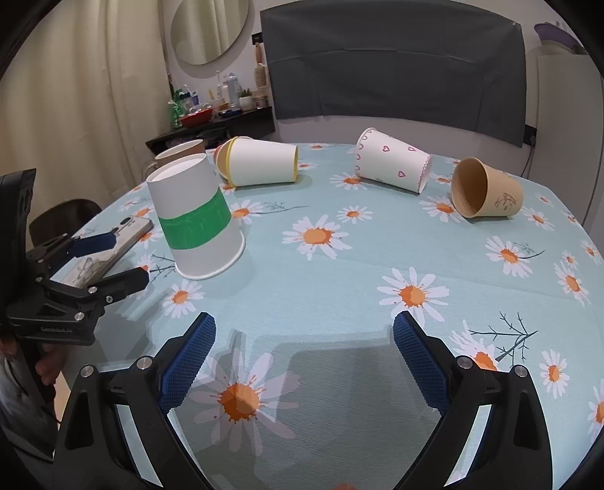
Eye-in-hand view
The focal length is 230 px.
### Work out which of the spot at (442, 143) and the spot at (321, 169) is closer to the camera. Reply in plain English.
The spot at (321, 169) is closest.

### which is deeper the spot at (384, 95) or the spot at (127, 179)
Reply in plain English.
The spot at (127, 179) is further away.

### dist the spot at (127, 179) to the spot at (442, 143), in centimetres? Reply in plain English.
approx 150.8 cm

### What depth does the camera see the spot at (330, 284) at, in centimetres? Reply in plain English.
It's 16.8 cm away.

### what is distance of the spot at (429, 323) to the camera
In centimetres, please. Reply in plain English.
The depth is 13.0 cm.

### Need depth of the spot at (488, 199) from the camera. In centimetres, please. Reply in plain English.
17.6 cm or so.

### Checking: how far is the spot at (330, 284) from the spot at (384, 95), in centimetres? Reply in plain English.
They're about 90.8 cm apart.

